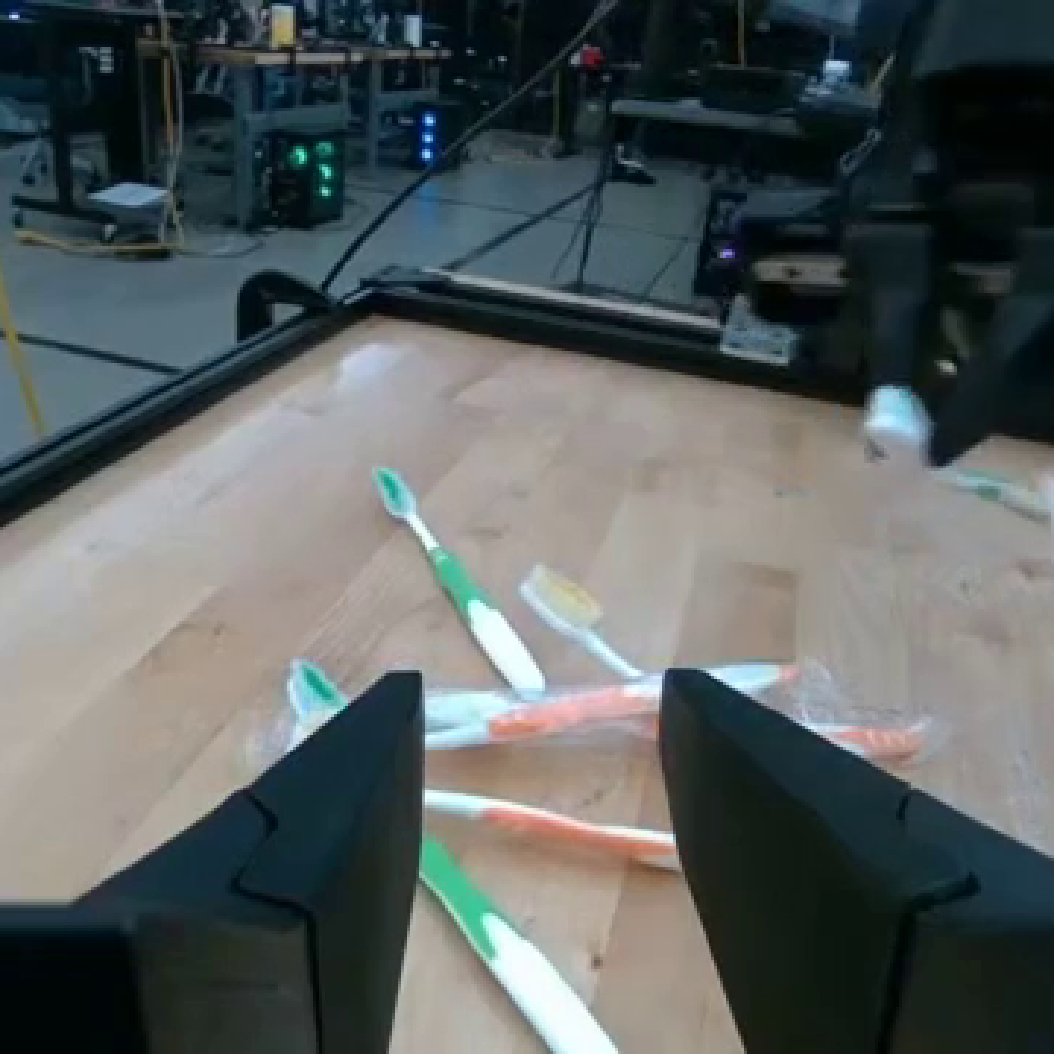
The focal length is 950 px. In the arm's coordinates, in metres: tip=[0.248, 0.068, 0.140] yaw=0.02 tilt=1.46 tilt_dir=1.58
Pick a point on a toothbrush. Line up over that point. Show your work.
Toothbrush: pixel (496, 639)
Going straight down, the gripper lands: below the image
Gap right in the image ~ 0.020 m
Gap up in the image ~ 0.234 m
Image right, in the arm's axes = (cos(yaw), sin(yaw)) = (cos(0.02), sin(0.02)) = (1.000, 0.020)
Image up, in the arm's axes = (-sin(yaw), cos(yaw)) = (-0.020, 1.000)
Move = gap right * image right + gap up * image up = 0.020 * (1.000, 0.020) + 0.234 * (-0.020, 1.000) = (0.015, 0.234) m
Target = tip + move = (0.248, 0.068) + (0.015, 0.234) = (0.263, 0.302) m
Distance to move = sqrt(0.015**2 + 0.234**2) = 0.234 m
Already lined up (within 0.02 m)? 0.234 >= 0.02, so no
